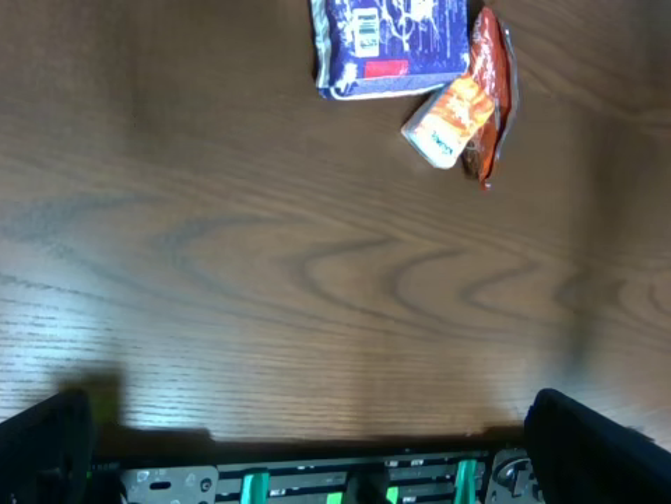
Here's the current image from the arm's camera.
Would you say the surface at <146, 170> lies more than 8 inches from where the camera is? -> yes
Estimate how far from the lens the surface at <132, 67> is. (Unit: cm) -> The surface at <132, 67> sits about 31.7 centimetres away.
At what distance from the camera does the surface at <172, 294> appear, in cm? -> The depth is 35.0 centimetres.
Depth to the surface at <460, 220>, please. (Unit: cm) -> 47.6 centimetres or so.
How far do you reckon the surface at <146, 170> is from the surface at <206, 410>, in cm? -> Around 20.2 centimetres, point to point.
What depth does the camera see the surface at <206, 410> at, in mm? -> The depth is 374 millimetres.
